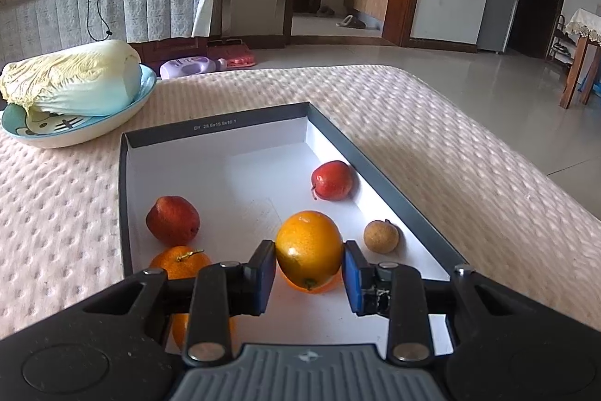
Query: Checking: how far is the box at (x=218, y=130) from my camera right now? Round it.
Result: ~29 centimeters
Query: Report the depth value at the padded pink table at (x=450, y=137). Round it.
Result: ~38 centimeters
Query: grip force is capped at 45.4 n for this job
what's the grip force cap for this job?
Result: 45.4 n
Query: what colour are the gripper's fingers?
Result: the gripper's fingers are black.
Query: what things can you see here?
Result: there's a shallow tray with orange fruits, two red fruits and a small round brown one, plus a cabbage on a plate and a purple bottle behind it.
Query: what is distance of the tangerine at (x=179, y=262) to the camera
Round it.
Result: ~17 centimeters
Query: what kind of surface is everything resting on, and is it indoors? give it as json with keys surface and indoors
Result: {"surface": "quilted pale pink fabric", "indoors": true}
